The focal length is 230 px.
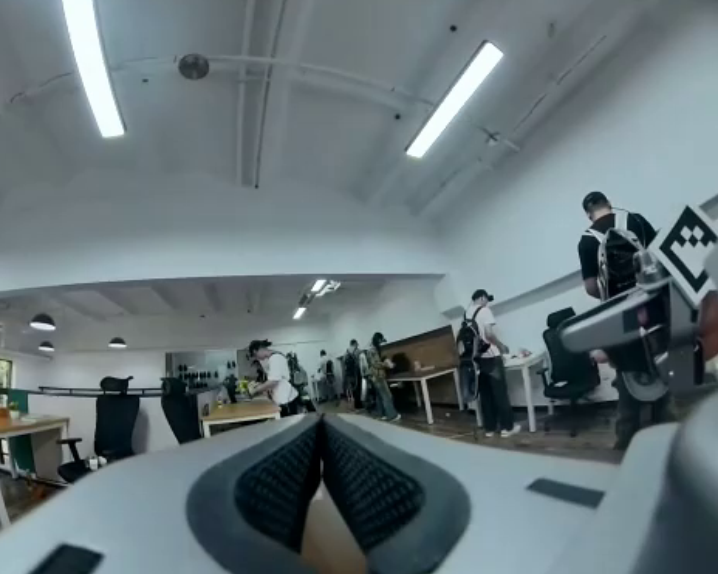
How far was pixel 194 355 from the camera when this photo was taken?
4.44 metres

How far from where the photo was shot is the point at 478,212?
313.1 cm

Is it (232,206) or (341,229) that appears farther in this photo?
(341,229)

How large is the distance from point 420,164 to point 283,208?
6.047 ft

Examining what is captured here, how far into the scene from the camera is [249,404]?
2.45m

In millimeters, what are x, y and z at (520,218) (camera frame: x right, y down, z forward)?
(1990, -836, 2624)

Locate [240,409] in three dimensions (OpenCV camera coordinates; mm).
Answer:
(-1295, 1381, 2205)

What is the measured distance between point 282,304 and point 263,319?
2.004 ft

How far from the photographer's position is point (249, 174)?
2.47 m

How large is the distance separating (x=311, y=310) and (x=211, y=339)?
8.627 feet

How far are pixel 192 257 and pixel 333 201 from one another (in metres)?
1.92

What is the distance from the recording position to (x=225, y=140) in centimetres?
207.8

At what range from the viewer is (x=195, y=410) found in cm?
158.7

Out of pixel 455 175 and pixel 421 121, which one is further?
pixel 455 175

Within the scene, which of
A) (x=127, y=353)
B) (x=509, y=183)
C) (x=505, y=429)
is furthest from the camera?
(x=127, y=353)

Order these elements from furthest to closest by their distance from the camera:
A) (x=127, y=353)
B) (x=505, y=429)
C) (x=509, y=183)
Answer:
1. (x=127, y=353)
2. (x=509, y=183)
3. (x=505, y=429)

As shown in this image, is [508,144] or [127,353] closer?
[508,144]

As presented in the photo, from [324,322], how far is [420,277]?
323.3cm

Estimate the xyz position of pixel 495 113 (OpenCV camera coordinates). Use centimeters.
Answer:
(156.9, -190.5, 216.1)

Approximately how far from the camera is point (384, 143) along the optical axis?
8.627ft

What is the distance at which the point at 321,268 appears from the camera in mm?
2681

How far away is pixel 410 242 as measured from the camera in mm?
3454

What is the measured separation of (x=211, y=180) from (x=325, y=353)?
182.09 inches
